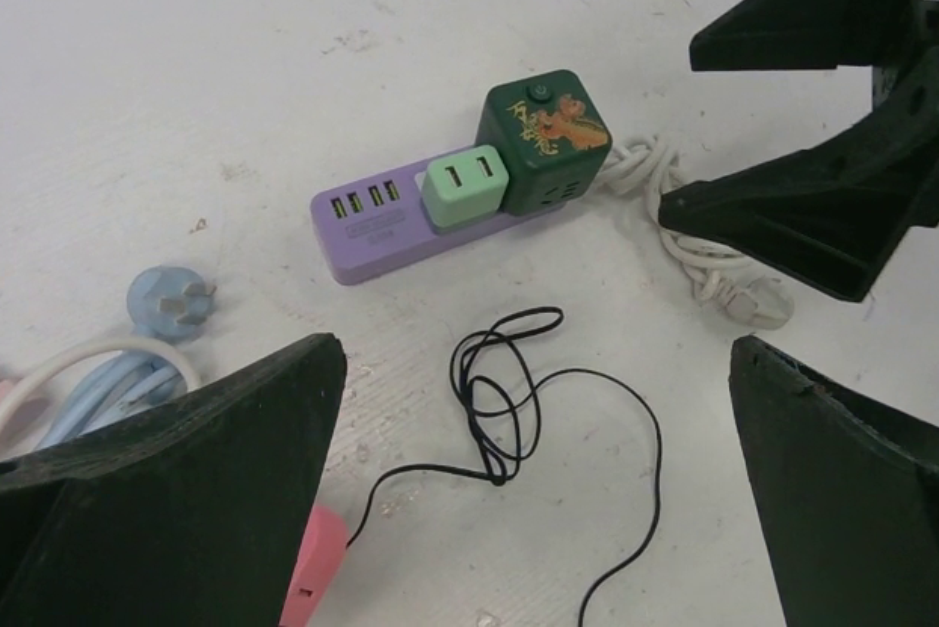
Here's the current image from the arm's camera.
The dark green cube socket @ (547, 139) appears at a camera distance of 34.3 cm.
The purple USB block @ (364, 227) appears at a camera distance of 36.6 cm.
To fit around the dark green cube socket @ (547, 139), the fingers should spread 6.0 cm.
